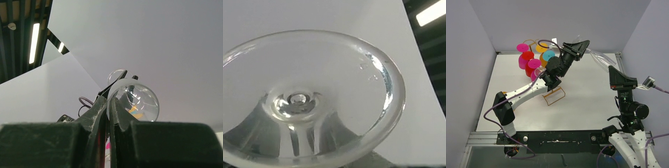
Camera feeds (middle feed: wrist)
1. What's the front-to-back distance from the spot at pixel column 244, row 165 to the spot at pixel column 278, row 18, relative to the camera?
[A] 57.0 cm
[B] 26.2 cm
A
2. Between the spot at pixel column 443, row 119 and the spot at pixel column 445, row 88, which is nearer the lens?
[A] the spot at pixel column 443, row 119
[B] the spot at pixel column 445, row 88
A
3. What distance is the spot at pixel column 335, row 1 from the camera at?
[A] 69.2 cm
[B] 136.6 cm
A
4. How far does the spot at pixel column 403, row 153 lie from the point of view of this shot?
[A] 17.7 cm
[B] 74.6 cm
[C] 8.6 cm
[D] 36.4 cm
B
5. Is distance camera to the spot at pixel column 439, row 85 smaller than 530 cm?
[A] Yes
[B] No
A
